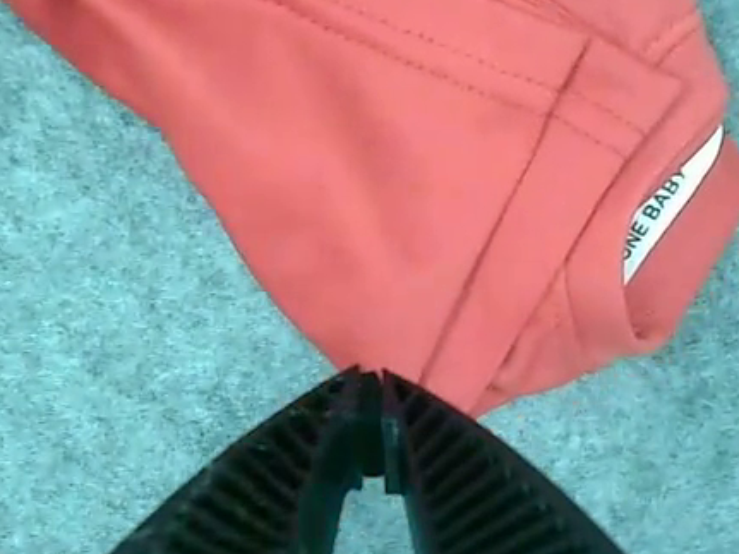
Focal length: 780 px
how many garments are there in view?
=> there is one garment.
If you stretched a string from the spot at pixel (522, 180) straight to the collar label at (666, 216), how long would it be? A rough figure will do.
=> Around 4 centimeters.
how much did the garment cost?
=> can't tell from the photo
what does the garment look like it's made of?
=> soft knit fabric
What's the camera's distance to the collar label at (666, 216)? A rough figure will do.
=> Around 19 centimeters.
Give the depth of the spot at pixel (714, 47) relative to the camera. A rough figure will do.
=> Around 18 centimeters.
